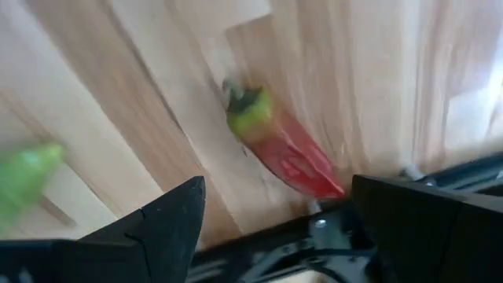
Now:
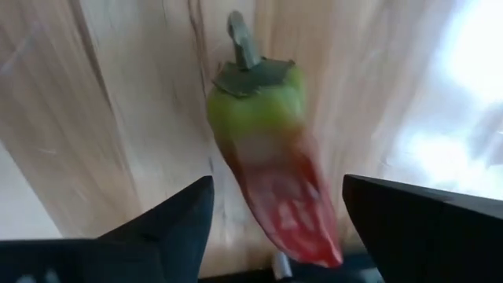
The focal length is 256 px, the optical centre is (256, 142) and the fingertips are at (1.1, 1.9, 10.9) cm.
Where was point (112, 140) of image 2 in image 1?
[190, 152]
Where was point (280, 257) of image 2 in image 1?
[312, 202]
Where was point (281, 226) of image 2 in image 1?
[290, 174]
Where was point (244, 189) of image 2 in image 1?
[262, 161]
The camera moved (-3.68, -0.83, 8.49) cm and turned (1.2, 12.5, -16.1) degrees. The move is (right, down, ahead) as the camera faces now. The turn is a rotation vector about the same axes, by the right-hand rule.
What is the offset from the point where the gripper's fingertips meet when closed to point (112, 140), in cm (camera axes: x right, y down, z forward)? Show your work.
In image 1: (190, 152)
Lens distortion: small
Without the rotation = (190, 152) rotated by (-1.2, -12.5, 16.1) degrees = (126, 130)
Disparity in x = 126 − 112 = 14 px
Pixels from centre = 126 − 256 = -130 px
Depth = (focal length × move right − pixels from centre × move ahead) / disparity = (256 × (-3.68) − (-130) × 8.49) / 14 = (-942.08 − (-1103.7)) / 14 = 161.62 / 14 = 11.5 cm
Right of the camera = (x − centre x) × depth / focal length = (112 − 256) × 11.5 / 256 = -6.5 cm
Down from the camera = (y − centre y) × depth / focal length = (140 − 142) × 11.5 / 256 = -0.1 cm
Offset = (right, down, depth) − fingertips = (-6.5, -0.1, 11.5) − (1.1, 1.9, 10.9) = (-7.6, -2.0, 0.6) cm
Between the fingers? no
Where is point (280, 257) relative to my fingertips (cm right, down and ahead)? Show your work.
In image 1: (312, 202)
Lens distortion: small
Without the rotation = (312, 202) rotated by (-1.2, -12.5, 16.1) degrees = (237, 212)
Disparity in y = 212 − 257 = -45 px
Pixels from centre = 212 − 142 = 70 px
Depth = (focal length × move down − pixels from centre × move ahead) / disparity = (256 × (-0.83) − 70 × 8.49) / (-45) = (-212.48 − 594.3) / (-45) = -806.78 / (-45) = 17.9 cm
Right of the camera = (x − centre x) × depth / focal length = (280 − 256) × 17.9 / 256 = 1.7 cm
Down from the camera = (y − centre y) × depth / focal length = (257 − 142) × 17.9 / 256 = 8.0 cm
Offset = (right, down, depth) − fingertips = (1.7, 8.0, 17.9) − (1.1, 1.9, 10.9) = (0.6, 6.1, 7.0) cm
Between the fingers? no
